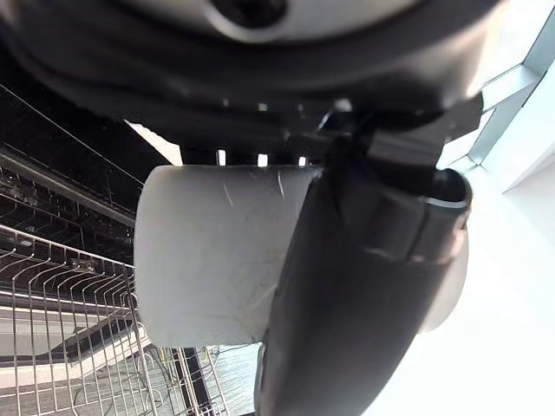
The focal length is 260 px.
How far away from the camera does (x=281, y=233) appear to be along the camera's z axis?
0.264ft

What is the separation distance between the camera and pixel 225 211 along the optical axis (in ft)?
0.27

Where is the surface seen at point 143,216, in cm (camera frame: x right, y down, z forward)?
(-4.6, -0.1, 8.3)

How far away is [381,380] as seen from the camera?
66 millimetres

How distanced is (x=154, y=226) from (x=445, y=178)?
0.08 metres

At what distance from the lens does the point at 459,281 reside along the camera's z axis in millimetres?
85

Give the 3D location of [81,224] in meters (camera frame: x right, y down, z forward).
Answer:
(-0.260, 0.007, 0.331)

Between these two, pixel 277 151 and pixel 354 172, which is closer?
pixel 354 172

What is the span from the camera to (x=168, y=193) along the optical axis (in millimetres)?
85

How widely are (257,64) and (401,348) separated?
6.7 cm

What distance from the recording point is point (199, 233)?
82 millimetres

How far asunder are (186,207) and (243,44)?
54mm

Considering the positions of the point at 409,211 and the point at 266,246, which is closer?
the point at 409,211

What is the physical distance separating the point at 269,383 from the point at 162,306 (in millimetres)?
40

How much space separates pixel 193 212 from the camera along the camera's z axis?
0.08 metres

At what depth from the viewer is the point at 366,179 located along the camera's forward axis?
4.9cm

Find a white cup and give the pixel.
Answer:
(212, 255)

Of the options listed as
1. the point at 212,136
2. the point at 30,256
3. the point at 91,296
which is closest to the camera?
the point at 212,136
